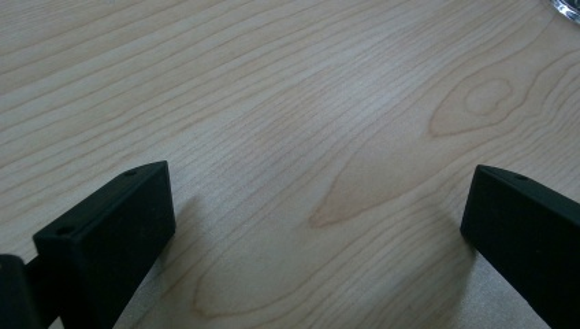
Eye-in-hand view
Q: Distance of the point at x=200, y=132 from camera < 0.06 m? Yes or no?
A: no
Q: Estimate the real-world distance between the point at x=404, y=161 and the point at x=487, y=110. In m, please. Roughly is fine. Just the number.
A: 0.04
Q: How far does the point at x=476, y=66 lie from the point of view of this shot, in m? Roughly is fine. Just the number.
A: 0.12
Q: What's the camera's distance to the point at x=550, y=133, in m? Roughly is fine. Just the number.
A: 0.11
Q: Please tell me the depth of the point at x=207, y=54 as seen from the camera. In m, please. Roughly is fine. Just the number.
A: 0.13
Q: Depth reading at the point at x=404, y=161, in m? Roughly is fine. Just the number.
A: 0.11
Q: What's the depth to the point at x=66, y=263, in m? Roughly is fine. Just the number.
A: 0.05
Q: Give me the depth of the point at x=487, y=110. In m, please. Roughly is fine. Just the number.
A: 0.12
